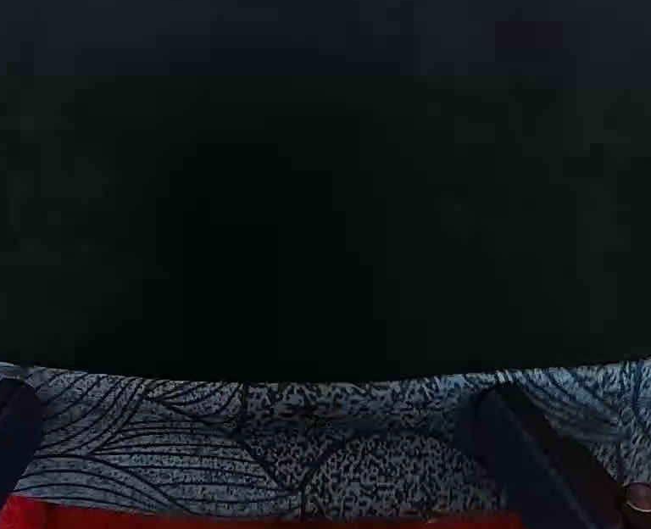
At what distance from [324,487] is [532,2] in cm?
12.8

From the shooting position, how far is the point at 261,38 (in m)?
0.115

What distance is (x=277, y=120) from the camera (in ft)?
0.364

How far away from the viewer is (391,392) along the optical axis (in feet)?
0.341

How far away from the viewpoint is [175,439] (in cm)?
10.5

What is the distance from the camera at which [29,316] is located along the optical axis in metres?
0.105

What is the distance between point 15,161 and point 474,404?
119mm

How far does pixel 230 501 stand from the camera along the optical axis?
10.5 centimetres

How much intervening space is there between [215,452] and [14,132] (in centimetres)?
9.1

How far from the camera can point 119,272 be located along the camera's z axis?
106 mm

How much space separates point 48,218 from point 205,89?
4.7 cm

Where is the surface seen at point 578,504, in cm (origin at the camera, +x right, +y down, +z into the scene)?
(4.1, 3.8, 6.9)

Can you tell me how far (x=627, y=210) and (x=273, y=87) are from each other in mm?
87

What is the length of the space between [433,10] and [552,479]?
10.6 cm

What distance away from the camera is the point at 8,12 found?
11.4 centimetres

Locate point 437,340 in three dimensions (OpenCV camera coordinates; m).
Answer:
(0.023, 0.015, 0.104)

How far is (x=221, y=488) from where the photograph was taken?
0.344ft

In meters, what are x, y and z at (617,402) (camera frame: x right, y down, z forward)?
(0.066, 0.031, 0.101)
